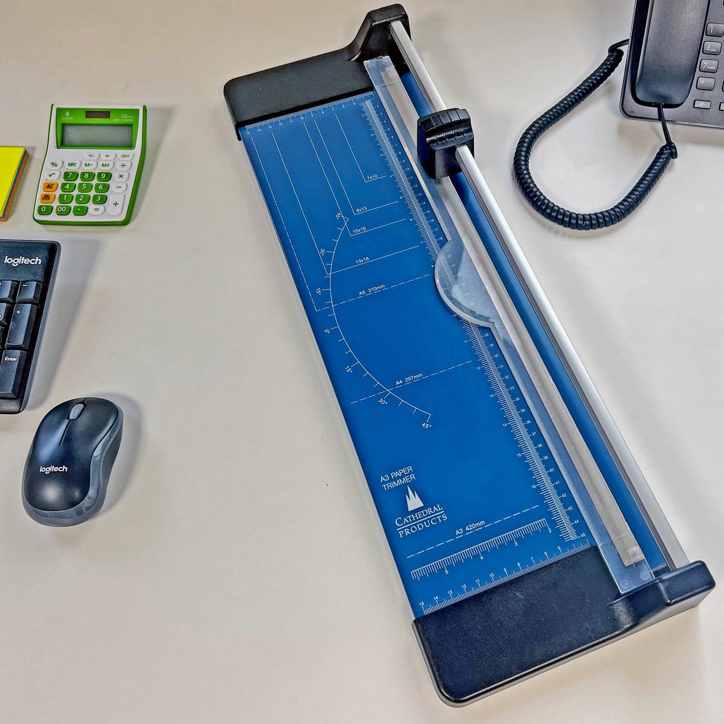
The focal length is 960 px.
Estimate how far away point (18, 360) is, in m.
0.774
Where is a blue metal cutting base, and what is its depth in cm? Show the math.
Location: (411, 359)
Endpoints: (302, 113), (505, 580)
Size in pixels = √((505 - 302)² + (580 - 113)²) = 509 px
True size ≈ 41.0 cm
Depth = focal length · true size / size in pixels = 960 · 41.0 / 509 = 77.3 cm
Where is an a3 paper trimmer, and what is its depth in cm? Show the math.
Location: (452, 375)
Endpoints: (315, 61), (574, 654)
Size in pixels = √((574 - 315)² + (654 - 61)²) = 647 px
True size ≈ 51.3 cm
Depth = focal length · true size / size in pixels = 960 · 51.3 / 647 = 76.1 cm
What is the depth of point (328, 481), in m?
0.740
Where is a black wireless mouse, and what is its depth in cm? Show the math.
Location: (71, 461)
Endpoints: (45, 525), (99, 398)
Size in pixels = √((99 - 45)² + (525 - 398)²) = 138 px
True size ≈ 10.4 cm
Depth = focal length · true size / size in pixels = 960 · 10.4 / 138 = 72.3 cm
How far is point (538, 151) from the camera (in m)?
0.881
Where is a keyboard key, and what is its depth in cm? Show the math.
Location: (21, 326)
Endpoints: (14, 349), (27, 304)
Size in pixels = √((27 - 14)² + (349 - 304)²) = 47 px
True size ≈ 3.8 cm
Depth = focal length · true size / size in pixels = 960 · 3.8 / 47 = 77.6 cm
